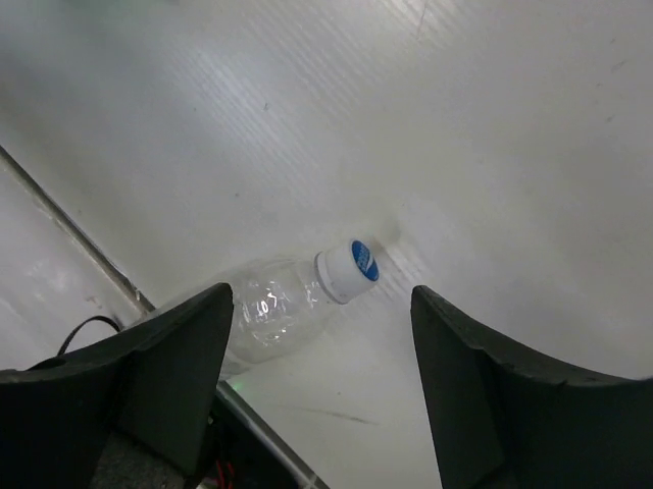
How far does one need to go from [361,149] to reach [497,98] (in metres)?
0.07

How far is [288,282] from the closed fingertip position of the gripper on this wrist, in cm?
13.0

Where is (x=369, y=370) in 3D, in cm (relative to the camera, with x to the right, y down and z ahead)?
(2.4, 9.0, 27.9)

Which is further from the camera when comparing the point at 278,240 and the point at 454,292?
the point at 278,240

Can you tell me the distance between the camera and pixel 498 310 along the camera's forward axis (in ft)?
0.77

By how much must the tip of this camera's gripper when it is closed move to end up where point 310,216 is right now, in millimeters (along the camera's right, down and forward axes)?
(-10, -35, 105)

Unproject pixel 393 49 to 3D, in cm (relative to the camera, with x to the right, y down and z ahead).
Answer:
(3.0, -9.9, 20.4)

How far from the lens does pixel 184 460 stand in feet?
0.35

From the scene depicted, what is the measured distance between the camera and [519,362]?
0.255ft

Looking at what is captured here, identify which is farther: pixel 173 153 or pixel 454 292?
pixel 173 153

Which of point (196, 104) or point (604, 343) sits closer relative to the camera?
point (604, 343)

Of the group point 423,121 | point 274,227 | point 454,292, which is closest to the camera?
point 423,121

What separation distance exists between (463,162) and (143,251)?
0.807ft

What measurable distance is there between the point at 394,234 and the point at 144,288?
216mm

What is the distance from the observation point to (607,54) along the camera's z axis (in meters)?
0.18

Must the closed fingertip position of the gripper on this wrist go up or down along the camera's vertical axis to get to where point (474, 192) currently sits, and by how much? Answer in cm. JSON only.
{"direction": "up", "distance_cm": 4.6}

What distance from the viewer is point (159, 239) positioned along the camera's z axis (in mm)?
303

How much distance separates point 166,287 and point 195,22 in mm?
193

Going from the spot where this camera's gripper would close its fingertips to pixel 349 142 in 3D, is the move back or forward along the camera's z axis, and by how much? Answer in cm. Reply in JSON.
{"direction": "forward", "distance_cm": 8.0}

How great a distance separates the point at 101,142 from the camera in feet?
0.95

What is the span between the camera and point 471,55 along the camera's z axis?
19.3 cm

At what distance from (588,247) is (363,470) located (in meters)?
0.23

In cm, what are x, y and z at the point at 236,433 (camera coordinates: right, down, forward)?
(-8.6, 16.5, 34.2)

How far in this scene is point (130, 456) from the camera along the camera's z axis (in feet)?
0.26

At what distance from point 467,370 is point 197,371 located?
7.5 cm

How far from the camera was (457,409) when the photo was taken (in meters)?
0.09

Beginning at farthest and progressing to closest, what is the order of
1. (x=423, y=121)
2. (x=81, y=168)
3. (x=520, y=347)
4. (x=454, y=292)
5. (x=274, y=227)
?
(x=81, y=168) > (x=274, y=227) > (x=454, y=292) > (x=423, y=121) > (x=520, y=347)
